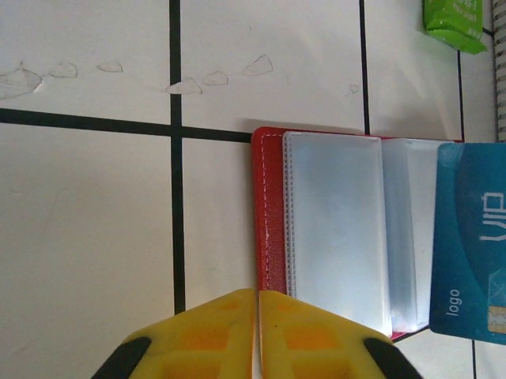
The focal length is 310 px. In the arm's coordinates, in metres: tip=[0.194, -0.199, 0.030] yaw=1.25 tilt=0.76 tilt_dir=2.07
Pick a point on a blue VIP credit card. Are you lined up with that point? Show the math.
Blue VIP credit card: pixel (468, 290)
Going straight down, the gripper lands at: (220, 289)
Offset right in the picture ≈ 0.102 m
Offset up in the picture ≈ -0.007 m
Picture right, in the arm's axes = (cos(yaw), sin(yaw)) = (cos(1.25), sin(1.25)) = (0.315, 0.949)
Picture up, in the arm's axes = (-sin(yaw), cos(yaw)) = (-0.949, 0.315)
Move = offset right · picture right + offset up · picture up = 0.102 · (0.315, 0.949) + (-0.007) · (-0.949, 0.315) = (0.039, 0.095) m
Target = tip + move = (0.194, -0.199) + (0.039, 0.095) = (0.233, -0.104) m
Length of the move = √(0.039² + 0.095²) = 0.103 m
Lined up (within 0.02 m)? 0.103 ≥ 0.02, so no
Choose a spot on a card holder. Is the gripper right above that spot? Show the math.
Card holder: pixel (334, 197)
Going straight down, the gripper lands at: (220, 289)
Offset right in the picture ≈ 0.047 m
Offset up in the picture ≈ 0.034 m
Picture right, in the arm's axes = (cos(yaw), sin(yaw)) = (cos(1.25), sin(1.25)) = (0.315, 0.949)
Picture up, in the arm's axes = (-sin(yaw), cos(yaw)) = (-0.949, 0.315)
Move = offset right · picture right + offset up · picture up = 0.047 · (0.315, 0.949) + 0.034 · (-0.949, 0.315) = (-0.017, 0.055) m
Target = tip + move = (0.194, -0.199) + (-0.017, 0.055) = (0.177, -0.144) m
Length of the move = √((-0.017)² + 0.055²) = 0.058 m
Lined up (within 0.02 m)? 0.058 ≥ 0.02, so no
